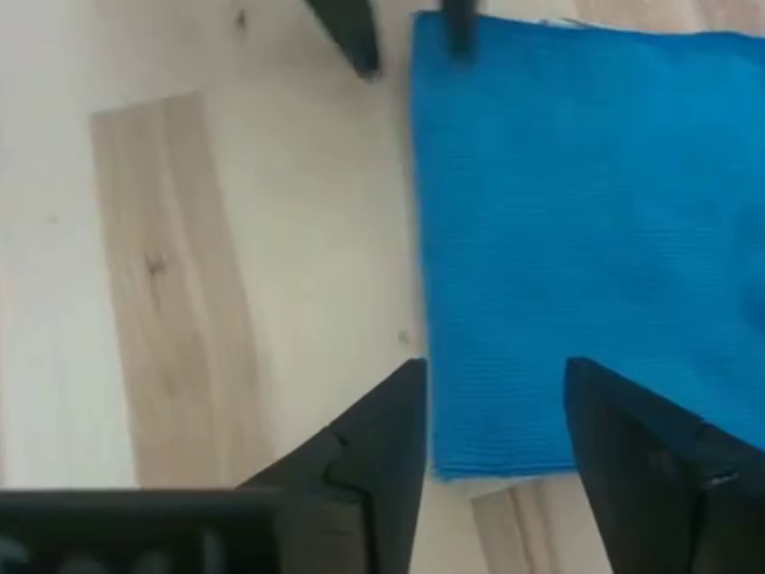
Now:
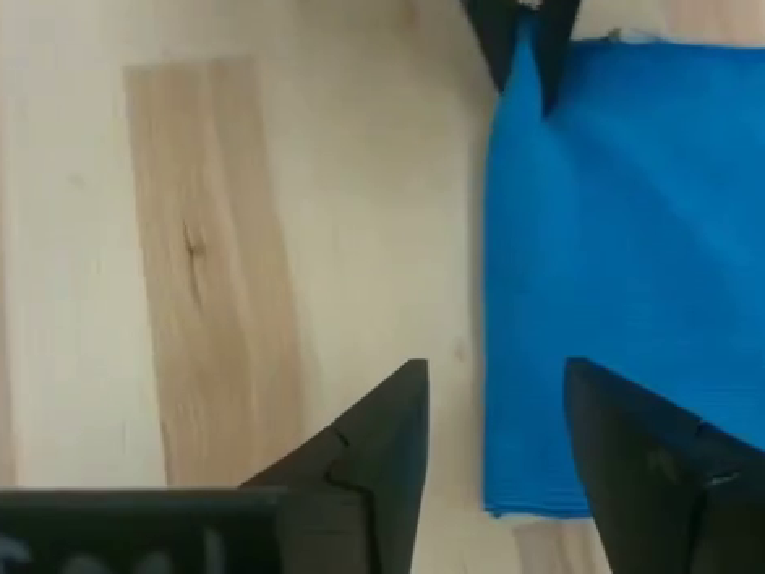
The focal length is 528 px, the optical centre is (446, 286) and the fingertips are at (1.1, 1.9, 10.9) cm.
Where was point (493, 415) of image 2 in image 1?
[439, 390]
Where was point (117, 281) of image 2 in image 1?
[87, 300]
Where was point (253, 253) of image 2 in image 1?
[207, 266]
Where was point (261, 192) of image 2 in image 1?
[212, 211]
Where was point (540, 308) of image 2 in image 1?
[476, 288]
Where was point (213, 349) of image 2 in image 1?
[174, 353]
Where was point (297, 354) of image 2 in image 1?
[253, 353]
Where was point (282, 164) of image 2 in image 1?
[230, 185]
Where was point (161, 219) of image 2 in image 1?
[124, 243]
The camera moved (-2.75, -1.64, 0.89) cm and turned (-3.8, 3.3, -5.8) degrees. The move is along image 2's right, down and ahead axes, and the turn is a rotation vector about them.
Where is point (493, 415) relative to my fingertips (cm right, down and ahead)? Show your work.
In image 1: (439, 390)
Lens distortion: small
With the camera's turn undone = (439, 390) rotated by (3.8, -3.3, 5.8) degrees = (400, 352)
Disparity in x = 400 − 493 = -93 px
Pixels from centre = 400 − 446 = -46 px
Depth = (focal length × move right − pixels from centre × move ahead) / disparity = (528 × (-2.75) − (-46) × 0.89) / (-93) = (-1452 − (-40.94)) / (-93) = -1411.06 / (-93) = 15.2 cm
Right of the camera = (x − centre x) × depth / focal length = (493 − 446) × 15.2 / 528 = 1.4 cm
Down from the camera = (y − centre y) × depth / focal length = (415 − 286) × 15.2 / 528 = 3.7 cm
From the fingertips = (right, down, depth) − fingertips = (1.4, 3.7, 15.2) − (1.1, 1.9, 10.9) = (0.3, 1.8, 4.3) cm
Would the fingertips close on that exact spot? no
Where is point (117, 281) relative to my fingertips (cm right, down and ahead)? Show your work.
In image 1: (87, 300)
Lens distortion: small
With the camera's turn undone = (87, 300) rotated by (3.8, -3.3, 5.8) degrees = (42, 225)
Disparity in x = 42 − 117 = -75 px
Pixels from centre = 42 − 446 = -404 px
Depth = (focal length × move right − pixels from centre × move ahead) / disparity = (528 × (-2.75) − (-404) × 0.89) / (-75) = (-1452 − (-359.56)) / (-75) = -1092.44 / (-75) = 14.6 cm
Right of the camera = (x − centre x) × depth / focal length = (117 − 446) × 14.6 / 528 = -9.1 cm
Down from the camera = (y − centre y) × depth / focal length = (281 − 286) × 14.6 / 528 = -0.1 cm
From the fingertips = (right, down, depth) − fingertips = (-9.1, -0.1, 14.6) − (1.1, 1.9, 10.9) = (-10.2, -2.0, 3.7) cm
Would the fingertips close on that exact spot? no
